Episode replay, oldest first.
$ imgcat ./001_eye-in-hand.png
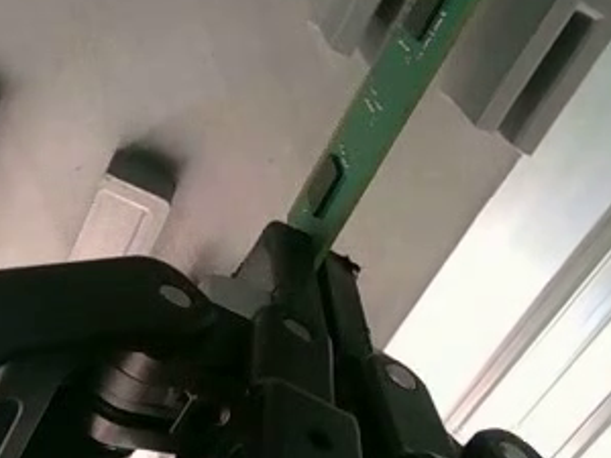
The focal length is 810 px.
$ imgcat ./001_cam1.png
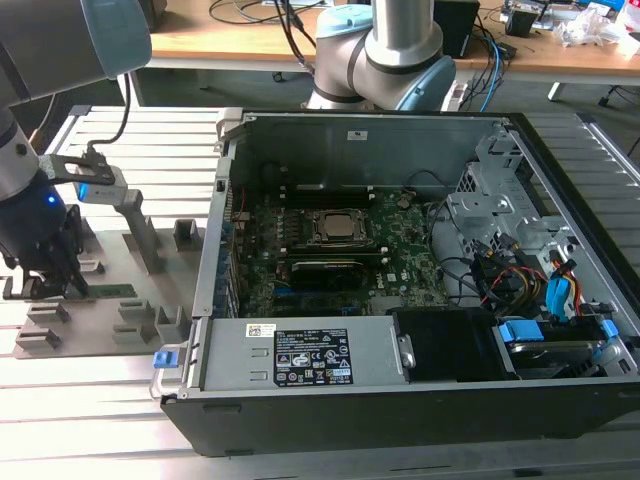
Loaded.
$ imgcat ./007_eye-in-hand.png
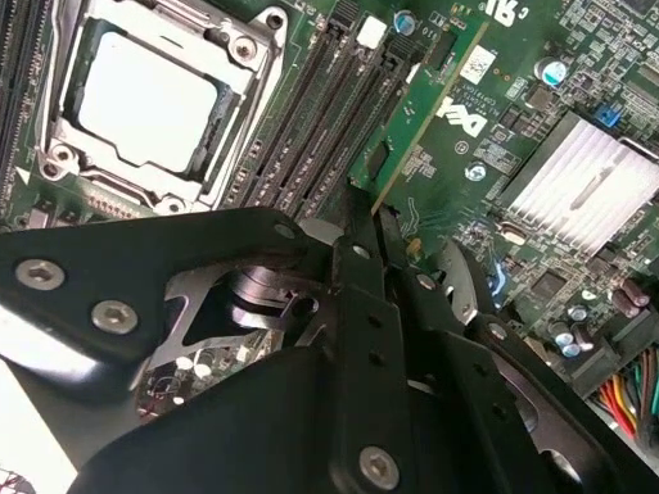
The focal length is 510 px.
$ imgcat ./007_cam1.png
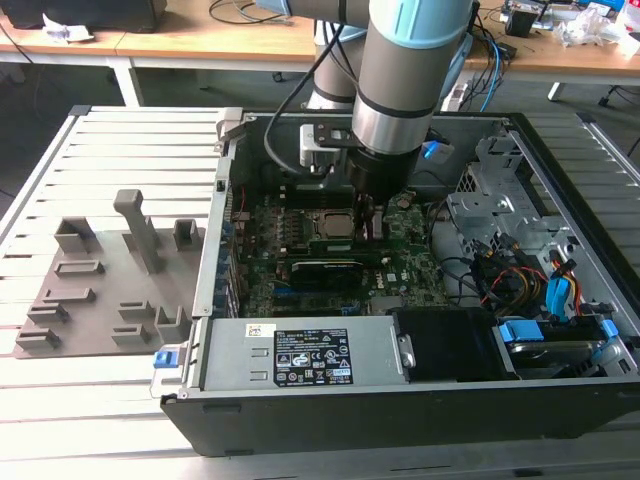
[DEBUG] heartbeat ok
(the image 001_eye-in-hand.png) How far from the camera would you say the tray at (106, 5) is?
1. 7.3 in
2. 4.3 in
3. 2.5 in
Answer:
1.
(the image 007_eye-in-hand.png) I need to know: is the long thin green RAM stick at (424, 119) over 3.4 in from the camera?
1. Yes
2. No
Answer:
1.
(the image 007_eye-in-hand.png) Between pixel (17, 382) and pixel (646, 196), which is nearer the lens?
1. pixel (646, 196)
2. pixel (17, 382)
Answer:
2.
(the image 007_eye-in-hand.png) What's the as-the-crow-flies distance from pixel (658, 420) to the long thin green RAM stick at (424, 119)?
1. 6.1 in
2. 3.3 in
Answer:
1.
